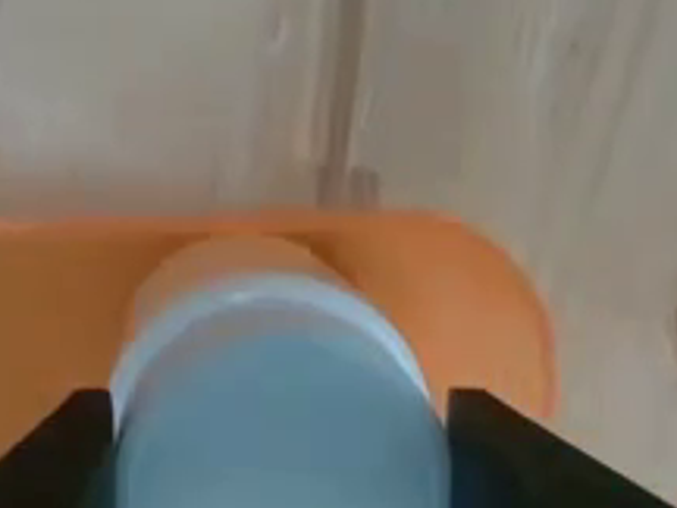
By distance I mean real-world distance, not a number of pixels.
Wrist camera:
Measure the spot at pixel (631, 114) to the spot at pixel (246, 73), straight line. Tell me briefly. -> Around 6.9 cm.
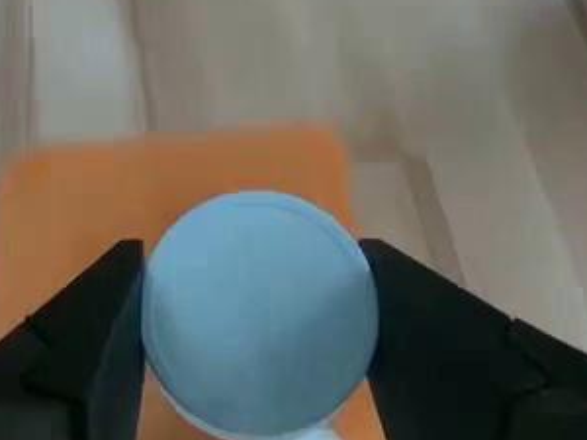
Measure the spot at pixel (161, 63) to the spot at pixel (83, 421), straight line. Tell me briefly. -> Around 26.6 cm.
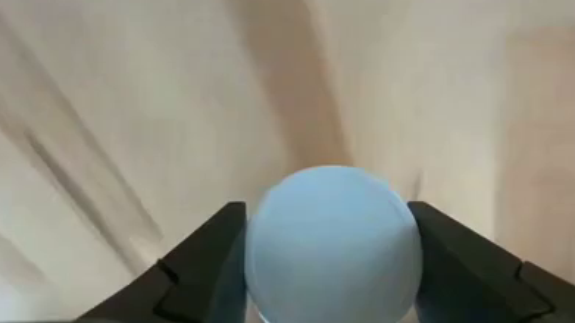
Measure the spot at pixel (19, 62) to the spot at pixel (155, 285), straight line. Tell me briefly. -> Around 8.8 cm.
